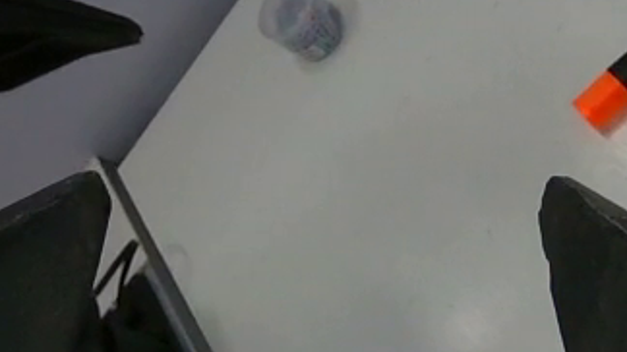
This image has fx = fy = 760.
Prompt: How far are the pincers' tips from the highlighter?
A: 571 mm B: 378 mm C: 166 mm D: 250 mm
Response: B

